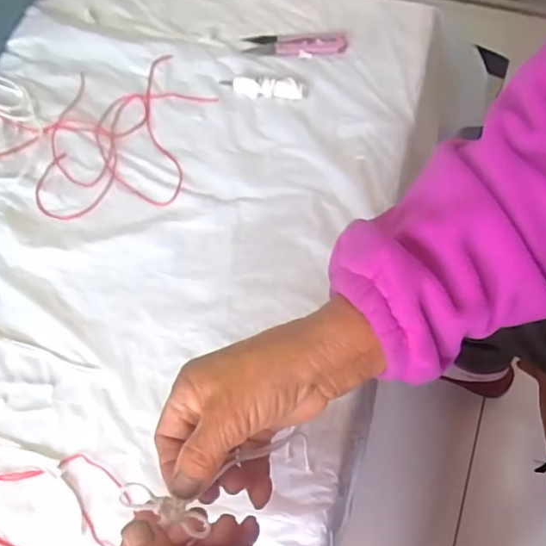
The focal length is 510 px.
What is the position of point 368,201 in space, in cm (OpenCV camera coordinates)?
(9.1, -6.0, 48.1)

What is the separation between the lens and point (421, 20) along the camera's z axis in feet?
1.88

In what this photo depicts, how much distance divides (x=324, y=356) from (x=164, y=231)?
258mm

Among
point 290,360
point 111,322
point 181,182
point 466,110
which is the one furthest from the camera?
point 466,110

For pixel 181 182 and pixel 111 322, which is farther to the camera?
pixel 181 182

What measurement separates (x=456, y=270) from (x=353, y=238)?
0.199ft

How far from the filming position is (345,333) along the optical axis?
0.28 meters

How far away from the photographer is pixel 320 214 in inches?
19.00

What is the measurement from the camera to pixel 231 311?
44.8 centimetres

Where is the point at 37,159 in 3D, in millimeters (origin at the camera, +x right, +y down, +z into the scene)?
(-206, -92, 566)

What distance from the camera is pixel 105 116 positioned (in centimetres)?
58.7

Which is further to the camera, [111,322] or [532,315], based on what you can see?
[111,322]

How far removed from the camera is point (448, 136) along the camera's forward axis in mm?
696

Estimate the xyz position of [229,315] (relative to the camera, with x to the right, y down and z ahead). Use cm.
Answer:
(-3.1, 4.0, 44.6)

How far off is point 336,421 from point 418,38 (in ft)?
1.30

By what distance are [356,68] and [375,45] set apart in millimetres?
31

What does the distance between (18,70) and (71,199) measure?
0.539 ft

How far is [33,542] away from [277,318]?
9.68 inches

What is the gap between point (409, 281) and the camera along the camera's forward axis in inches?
10.71

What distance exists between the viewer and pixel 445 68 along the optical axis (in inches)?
24.77

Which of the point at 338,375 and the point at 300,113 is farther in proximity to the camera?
the point at 300,113

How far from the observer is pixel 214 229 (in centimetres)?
49.0

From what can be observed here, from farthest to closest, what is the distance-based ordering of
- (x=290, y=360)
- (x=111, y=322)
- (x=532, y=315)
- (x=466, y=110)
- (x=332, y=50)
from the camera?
(x=466, y=110) → (x=332, y=50) → (x=111, y=322) → (x=532, y=315) → (x=290, y=360)
